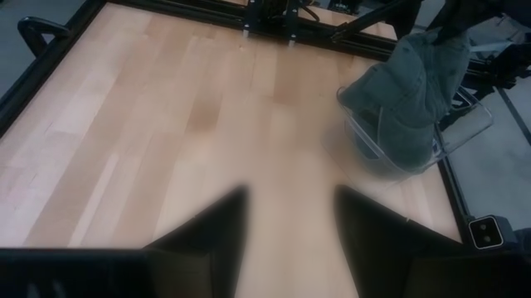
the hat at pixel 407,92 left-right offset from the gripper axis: right: 16.4 cm
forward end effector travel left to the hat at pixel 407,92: 24.5 cm
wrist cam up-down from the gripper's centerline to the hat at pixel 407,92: up: 1.2 cm
